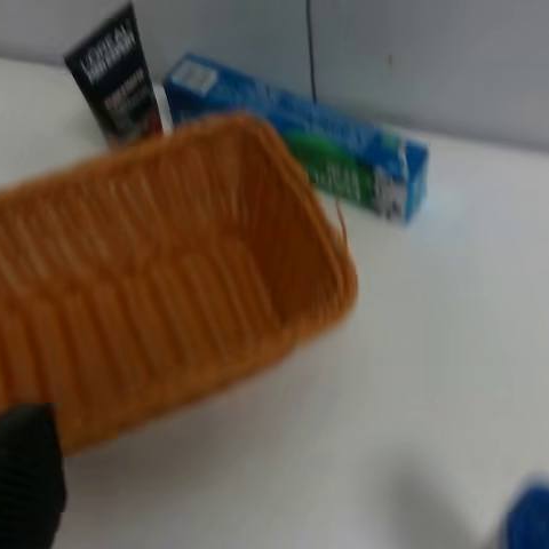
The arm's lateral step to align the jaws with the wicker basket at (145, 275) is fifteen centimetres left.
